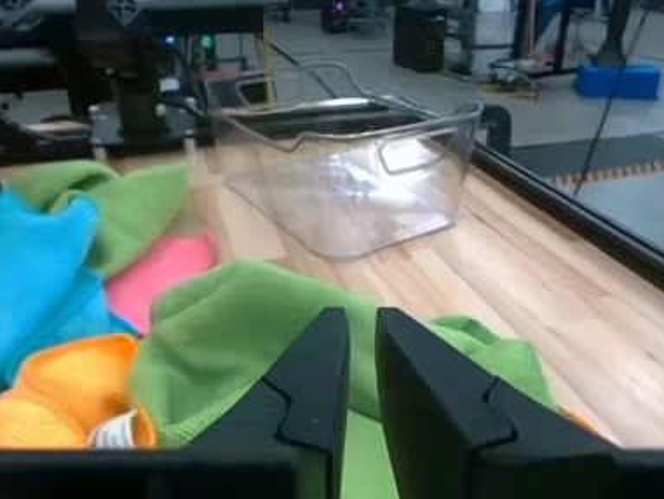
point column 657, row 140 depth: 350 cm
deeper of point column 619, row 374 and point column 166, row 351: point column 619, row 374
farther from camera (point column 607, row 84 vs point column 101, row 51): point column 607, row 84
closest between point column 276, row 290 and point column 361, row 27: point column 276, row 290
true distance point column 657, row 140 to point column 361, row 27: 310 cm
